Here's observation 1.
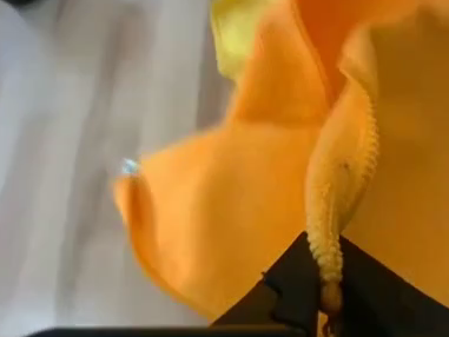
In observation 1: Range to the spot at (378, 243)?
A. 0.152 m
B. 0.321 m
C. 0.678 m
A
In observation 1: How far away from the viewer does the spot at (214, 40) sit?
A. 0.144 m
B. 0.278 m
B
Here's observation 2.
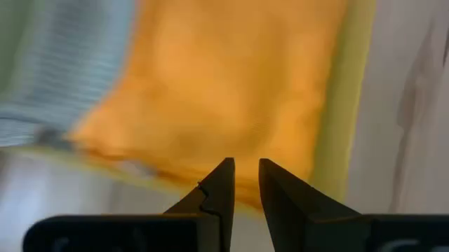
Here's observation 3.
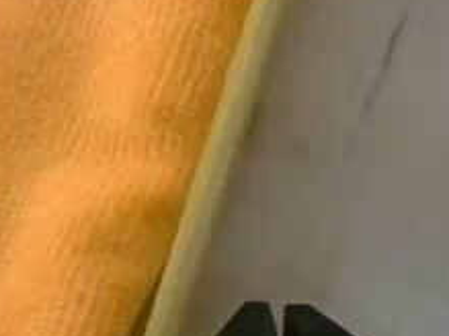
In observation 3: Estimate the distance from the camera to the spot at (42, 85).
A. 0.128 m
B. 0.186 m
A
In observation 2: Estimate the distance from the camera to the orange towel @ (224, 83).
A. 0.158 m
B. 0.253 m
A
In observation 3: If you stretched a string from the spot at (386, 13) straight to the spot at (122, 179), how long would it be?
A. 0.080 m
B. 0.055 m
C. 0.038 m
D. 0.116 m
A
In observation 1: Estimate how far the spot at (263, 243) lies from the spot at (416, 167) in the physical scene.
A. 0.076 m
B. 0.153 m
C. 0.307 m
A
